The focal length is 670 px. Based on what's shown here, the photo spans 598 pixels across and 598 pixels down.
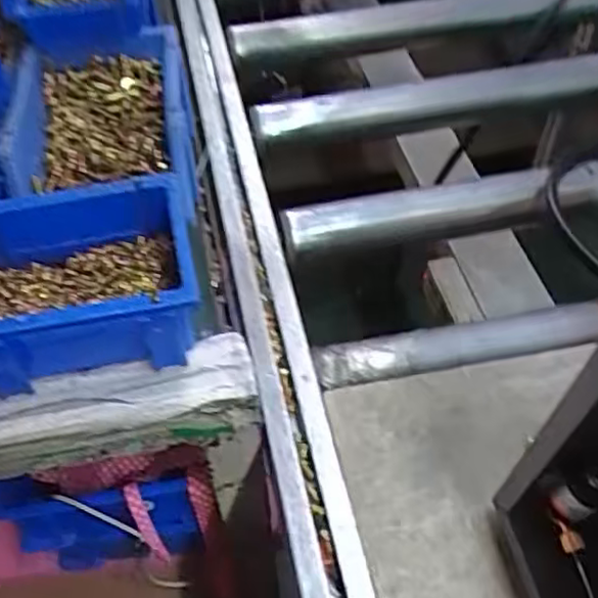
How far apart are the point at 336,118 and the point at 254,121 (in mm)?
82

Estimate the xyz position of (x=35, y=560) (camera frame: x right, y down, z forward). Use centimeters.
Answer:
(-26.8, 26.6, 65.9)

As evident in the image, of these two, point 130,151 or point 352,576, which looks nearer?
point 352,576

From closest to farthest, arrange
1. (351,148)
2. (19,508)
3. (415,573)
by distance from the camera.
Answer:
(415,573) < (19,508) < (351,148)

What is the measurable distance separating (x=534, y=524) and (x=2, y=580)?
55.4 cm

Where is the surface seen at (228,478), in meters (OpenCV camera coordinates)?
(-0.050, 0.128, 0.471)

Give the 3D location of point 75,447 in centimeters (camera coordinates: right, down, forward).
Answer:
(-13.8, 9.1, 40.4)

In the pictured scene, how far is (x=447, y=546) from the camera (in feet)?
1.23

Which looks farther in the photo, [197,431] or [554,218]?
[554,218]

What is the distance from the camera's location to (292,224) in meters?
0.58

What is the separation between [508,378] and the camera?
1.474ft

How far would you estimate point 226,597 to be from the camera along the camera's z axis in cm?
67.8

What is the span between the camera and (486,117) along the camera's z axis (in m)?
0.72

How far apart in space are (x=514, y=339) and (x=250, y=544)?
13.39 inches

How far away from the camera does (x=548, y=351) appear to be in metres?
0.46

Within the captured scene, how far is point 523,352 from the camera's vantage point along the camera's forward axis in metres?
0.47

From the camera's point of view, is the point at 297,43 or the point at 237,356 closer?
the point at 237,356

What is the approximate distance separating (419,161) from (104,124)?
17.13 inches

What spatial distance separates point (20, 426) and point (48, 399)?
1.01 inches

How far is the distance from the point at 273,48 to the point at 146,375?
0.50 m

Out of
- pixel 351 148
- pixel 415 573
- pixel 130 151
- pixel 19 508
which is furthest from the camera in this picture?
pixel 351 148

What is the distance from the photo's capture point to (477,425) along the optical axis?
1.406 feet

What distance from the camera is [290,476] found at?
40.4 centimetres
